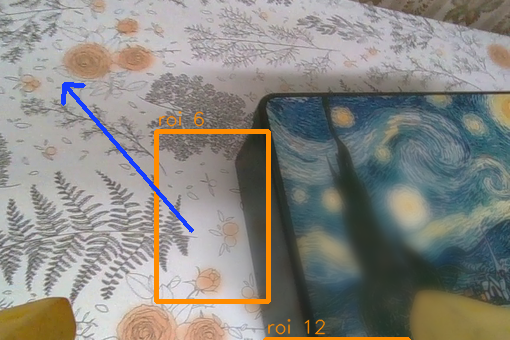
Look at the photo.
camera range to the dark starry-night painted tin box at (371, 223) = 209 millimetres
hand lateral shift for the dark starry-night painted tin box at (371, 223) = 82 millimetres to the right
